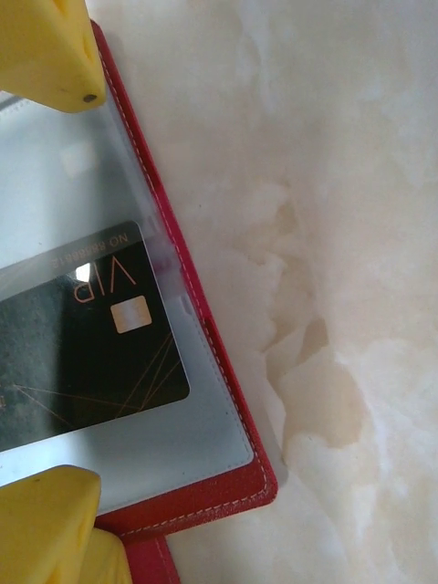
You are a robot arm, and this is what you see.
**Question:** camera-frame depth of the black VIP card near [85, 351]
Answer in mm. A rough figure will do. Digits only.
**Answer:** 108

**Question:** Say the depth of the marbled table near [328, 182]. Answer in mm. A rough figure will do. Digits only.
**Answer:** 108

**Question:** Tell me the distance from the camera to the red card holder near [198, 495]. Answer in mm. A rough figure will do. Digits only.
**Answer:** 109

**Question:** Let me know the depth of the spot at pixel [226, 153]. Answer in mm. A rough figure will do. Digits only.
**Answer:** 112

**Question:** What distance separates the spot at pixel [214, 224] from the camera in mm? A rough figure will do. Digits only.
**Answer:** 112

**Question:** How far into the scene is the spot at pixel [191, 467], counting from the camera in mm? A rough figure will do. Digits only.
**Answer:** 108

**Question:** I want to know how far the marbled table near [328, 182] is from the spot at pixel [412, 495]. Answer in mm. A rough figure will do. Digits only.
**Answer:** 96

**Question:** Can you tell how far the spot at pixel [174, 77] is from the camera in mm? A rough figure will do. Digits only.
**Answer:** 114

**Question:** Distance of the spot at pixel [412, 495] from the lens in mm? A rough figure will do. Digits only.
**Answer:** 105

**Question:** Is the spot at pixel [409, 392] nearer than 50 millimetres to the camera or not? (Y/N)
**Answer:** N

